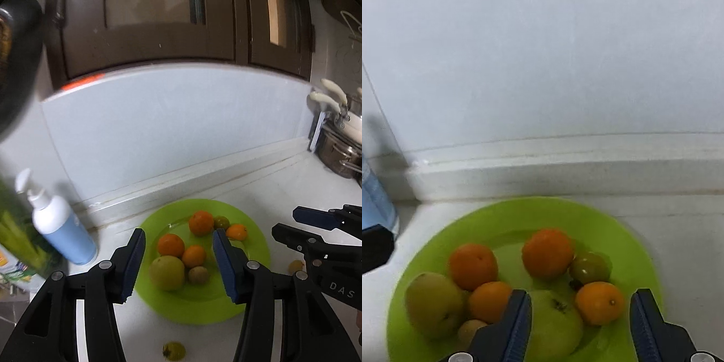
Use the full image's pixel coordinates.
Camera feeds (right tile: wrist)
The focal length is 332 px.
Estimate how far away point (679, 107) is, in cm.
27.6
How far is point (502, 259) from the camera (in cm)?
28.4
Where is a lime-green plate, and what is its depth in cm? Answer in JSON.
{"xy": [619, 237], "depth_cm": 27.1}
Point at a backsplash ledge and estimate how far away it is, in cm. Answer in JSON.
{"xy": [683, 168], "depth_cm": 30.5}
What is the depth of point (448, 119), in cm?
30.1
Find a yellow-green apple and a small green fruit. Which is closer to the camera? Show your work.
Yellow-green apple: pixel (434, 305), depth ~ 21.2 cm
Small green fruit: pixel (591, 267), depth ~ 24.4 cm
Depths: 21.2 < 24.4
Closer to the camera: yellow-green apple
